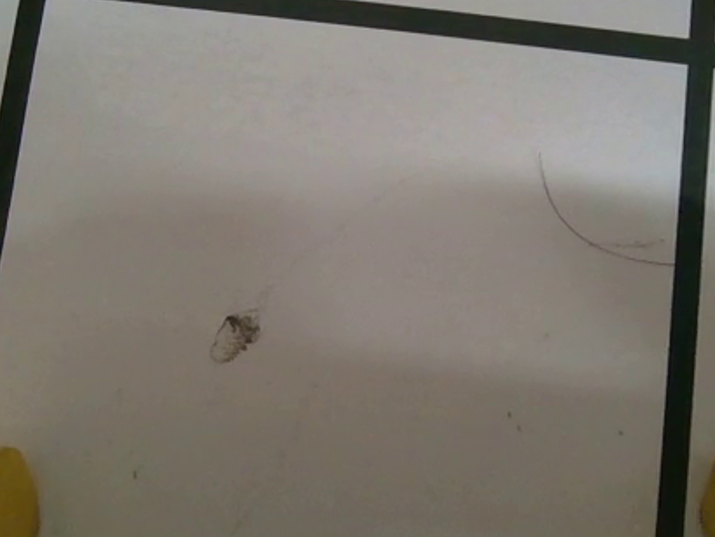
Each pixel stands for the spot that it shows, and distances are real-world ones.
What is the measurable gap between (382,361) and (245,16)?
0.054 meters

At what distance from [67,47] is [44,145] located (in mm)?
15

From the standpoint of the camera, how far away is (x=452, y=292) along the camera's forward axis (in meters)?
0.098

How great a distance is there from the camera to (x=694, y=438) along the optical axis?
9.6 cm

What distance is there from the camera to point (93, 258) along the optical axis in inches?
3.87

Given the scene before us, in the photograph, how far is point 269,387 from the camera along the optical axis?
9.7 cm

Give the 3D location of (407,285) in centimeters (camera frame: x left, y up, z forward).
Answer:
(-0.7, -0.2, 9.8)

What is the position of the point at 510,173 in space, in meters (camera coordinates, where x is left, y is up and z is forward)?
(-0.022, 0.014, 0.099)

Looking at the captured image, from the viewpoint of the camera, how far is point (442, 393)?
0.318 ft

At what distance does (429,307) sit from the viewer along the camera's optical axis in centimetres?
9.8

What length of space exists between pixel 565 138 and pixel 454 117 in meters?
0.016

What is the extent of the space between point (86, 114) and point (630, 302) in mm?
83

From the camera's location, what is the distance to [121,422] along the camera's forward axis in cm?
9.7

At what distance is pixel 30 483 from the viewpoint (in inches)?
3.78

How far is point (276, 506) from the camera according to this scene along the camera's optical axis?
0.316 ft

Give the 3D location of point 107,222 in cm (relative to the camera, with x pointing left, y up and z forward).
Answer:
(3.6, 0.7, 9.9)

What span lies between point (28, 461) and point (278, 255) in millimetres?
45
